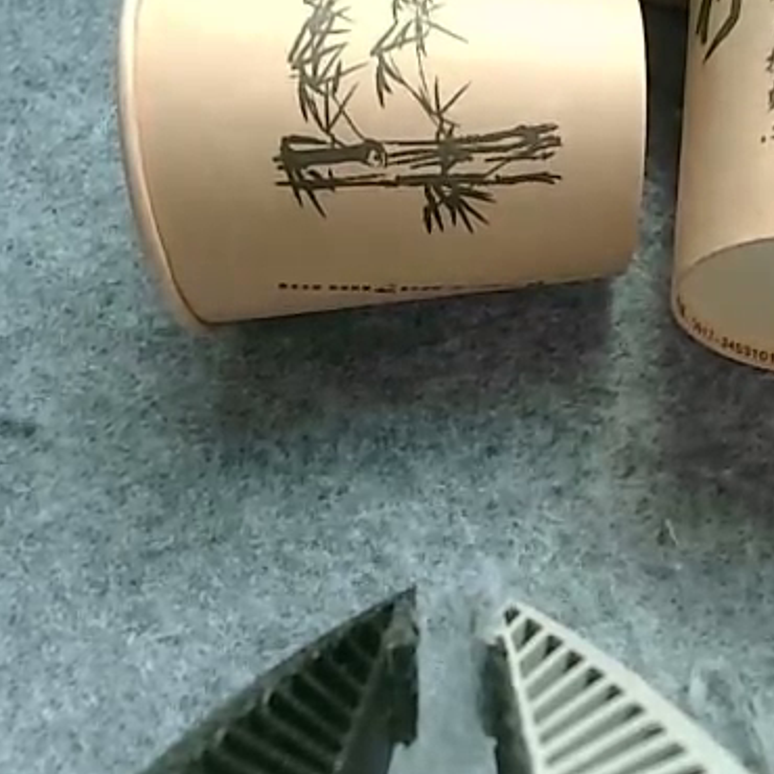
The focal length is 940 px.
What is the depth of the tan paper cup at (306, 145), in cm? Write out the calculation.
True span ≈ 8.7 cm
Opposite edges: (124, 145), (643, 145)
Span in the image = 643 − 124 = 519 px
Distance from the camera = focal length × true span / span in the image = 940 × 8.7 / 519 = 15.8 cm
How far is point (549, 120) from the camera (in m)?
0.161
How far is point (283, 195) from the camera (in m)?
0.162
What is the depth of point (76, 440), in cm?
21.0
